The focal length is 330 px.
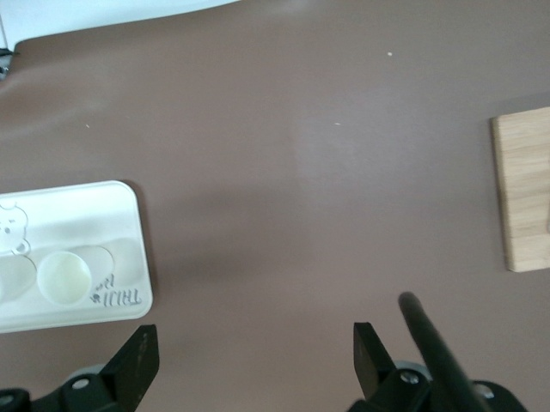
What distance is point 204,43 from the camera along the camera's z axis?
0.491 meters

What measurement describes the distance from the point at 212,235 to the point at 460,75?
44.4cm

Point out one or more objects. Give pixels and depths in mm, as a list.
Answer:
- tray [87, 215]: 520 mm
- cup [64, 275]: 455 mm

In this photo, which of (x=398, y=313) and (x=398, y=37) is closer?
(x=398, y=37)

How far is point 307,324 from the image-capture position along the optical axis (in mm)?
532

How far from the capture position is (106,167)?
0.514 meters

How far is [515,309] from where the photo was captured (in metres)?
0.520

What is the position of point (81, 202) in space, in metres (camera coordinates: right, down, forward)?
(-0.307, -0.007, 0.518)

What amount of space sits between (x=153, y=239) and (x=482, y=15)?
0.595m

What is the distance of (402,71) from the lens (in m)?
0.489

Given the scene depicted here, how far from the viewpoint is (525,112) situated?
47.7cm

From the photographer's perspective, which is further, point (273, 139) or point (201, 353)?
point (201, 353)

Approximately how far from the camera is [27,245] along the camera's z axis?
0.529m

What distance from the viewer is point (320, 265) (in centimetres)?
52.2

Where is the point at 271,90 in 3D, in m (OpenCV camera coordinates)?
(-0.008, -0.175, 0.496)

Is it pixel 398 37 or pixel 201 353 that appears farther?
pixel 201 353

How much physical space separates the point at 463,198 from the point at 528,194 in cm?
9.0

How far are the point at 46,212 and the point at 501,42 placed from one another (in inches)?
28.99
